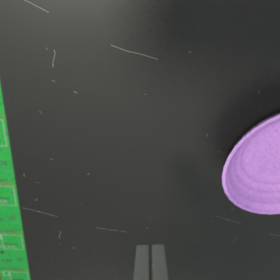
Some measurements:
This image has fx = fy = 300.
* **pixel (56, 191)/pixel (27, 23) farther from lens:** Pixel (56, 191)
* **pixel (93, 236)/pixel (171, 113) farther from lens:** Pixel (93, 236)
* **pixel (3, 161)/pixel (57, 101) farther from lens:** Pixel (3, 161)
* **pixel (57, 101) / pixel (27, 23) distance:** 2.4 inches
* **Euclidean pixel (141, 130)–pixel (3, 161):** 38.3 inches
* **pixel (141, 130) z-depth:** 10.1 inches
* **pixel (93, 236) distance from pixel (56, 191):** 3.2 inches
